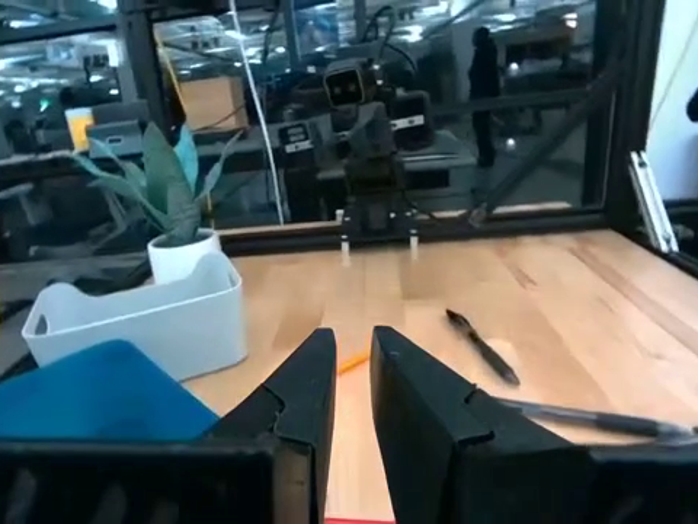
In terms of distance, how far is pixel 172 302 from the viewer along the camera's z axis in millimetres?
525

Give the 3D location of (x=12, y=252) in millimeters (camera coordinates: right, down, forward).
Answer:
(-2330, -66, 3061)

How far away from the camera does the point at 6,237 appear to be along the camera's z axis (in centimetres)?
302.2

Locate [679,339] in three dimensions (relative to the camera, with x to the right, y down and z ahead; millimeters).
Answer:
(296, 70, 444)

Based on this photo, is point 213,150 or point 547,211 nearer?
point 547,211

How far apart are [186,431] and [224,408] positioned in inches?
3.03

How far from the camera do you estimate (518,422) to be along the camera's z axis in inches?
2.53

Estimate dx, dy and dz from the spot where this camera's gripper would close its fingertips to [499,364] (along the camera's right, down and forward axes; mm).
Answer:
(127, 68, 305)

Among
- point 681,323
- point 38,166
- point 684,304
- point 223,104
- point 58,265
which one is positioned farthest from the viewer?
point 58,265

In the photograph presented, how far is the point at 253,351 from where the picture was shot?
0.48 meters

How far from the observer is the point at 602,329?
46.9 centimetres

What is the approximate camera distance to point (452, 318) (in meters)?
0.51

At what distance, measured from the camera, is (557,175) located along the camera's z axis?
0.78 meters

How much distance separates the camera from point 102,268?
301.0 cm

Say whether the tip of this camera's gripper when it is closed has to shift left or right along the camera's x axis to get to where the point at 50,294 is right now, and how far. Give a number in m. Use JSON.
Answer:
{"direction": "left", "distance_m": 0.311}

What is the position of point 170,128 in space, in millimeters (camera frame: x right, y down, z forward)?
(-440, -329, 1132)

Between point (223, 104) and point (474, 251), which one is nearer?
point (474, 251)

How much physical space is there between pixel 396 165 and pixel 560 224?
270mm

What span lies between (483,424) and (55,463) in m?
0.05

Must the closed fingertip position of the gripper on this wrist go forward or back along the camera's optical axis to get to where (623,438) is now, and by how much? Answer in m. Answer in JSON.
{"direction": "forward", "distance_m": 0.221}

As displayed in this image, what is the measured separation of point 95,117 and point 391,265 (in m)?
1.75

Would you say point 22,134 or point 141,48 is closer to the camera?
point 141,48

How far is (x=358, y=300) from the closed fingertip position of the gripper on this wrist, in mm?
468

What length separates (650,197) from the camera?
67.1cm

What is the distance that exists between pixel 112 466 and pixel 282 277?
0.64m

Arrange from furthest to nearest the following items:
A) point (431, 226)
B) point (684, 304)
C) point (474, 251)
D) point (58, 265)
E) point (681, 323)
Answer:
point (58, 265), point (431, 226), point (474, 251), point (684, 304), point (681, 323)

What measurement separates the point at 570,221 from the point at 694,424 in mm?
452
